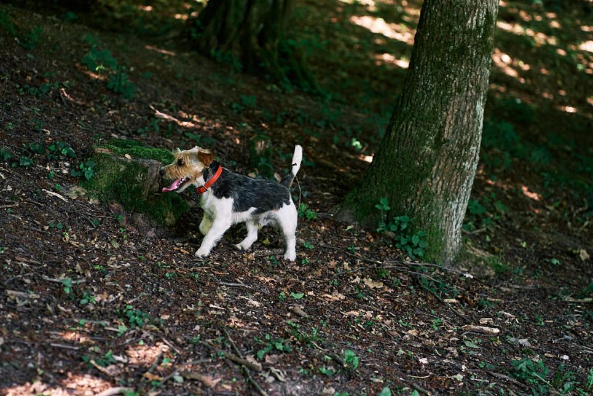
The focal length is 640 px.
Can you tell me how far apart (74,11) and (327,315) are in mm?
9542

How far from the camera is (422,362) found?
5.70 meters

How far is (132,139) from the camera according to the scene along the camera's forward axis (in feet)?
25.2

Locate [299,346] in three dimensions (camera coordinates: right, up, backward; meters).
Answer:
(0.03, -1.23, -5.28)

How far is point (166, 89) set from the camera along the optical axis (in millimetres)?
10060

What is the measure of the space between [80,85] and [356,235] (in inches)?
171

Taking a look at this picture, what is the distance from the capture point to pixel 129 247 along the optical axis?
5.98 metres

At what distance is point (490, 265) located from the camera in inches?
317

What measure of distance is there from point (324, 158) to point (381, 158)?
1.75m

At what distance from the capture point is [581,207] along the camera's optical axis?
11004mm

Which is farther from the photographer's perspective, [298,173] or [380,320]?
[298,173]

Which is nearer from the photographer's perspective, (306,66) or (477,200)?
(477,200)

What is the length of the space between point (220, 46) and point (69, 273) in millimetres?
7902

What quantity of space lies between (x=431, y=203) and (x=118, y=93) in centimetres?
464

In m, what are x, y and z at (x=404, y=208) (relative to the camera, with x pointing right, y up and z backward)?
(1.34, -0.13, -7.84)

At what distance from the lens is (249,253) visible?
6.69 m

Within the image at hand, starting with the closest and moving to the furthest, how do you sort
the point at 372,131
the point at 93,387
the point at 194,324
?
the point at 93,387, the point at 194,324, the point at 372,131

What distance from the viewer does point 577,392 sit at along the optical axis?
5.69 meters

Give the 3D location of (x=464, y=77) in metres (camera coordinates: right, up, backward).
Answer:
(1.99, 1.43, -7.52)

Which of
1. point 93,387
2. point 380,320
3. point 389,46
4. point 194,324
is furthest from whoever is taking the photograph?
point 389,46

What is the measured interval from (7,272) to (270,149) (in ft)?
12.9

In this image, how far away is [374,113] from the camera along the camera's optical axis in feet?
41.8
